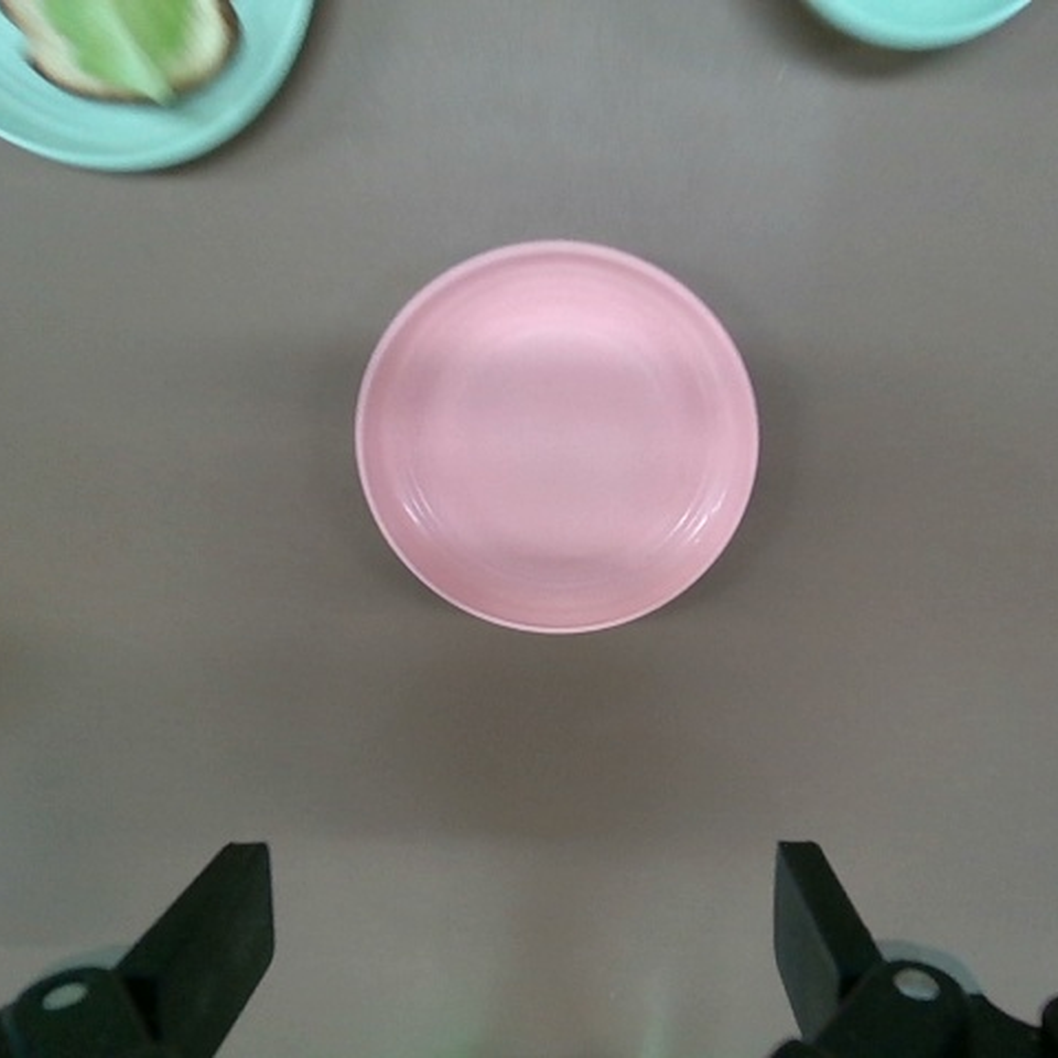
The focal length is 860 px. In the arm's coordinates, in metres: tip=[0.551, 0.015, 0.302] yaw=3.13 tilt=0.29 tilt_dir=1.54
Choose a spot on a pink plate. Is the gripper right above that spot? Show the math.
Pink plate: at (560, 428)
Spot straight below the gripper: (561, 443)
Error right in the image ≈ 0.000 m
Error up in the image ≈ 0.008 m
Image right, in the arm's axes = (cos(yaw), sin(yaw)) = (cos(3.13), sin(3.13)) = (-1.000, 0.012)
Image up, in the arm's axes = (-sin(yaw), cos(yaw)) = (-0.012, -1.000)
Move = error right × image right + error up × image up = 0.000 × (-1.000, 0.012) + 0.008 × (-0.012, -1.000) = (0.000, -0.008) m
New position = tip + move = (0.551, 0.015) + (0.000, -0.008) = (0.551, 0.007) m
Distance to move = √(0.000² + (-0.008)²) = 0.008 m
Lined up (within 0.02 m)? 0.008 < 0.02, so yes
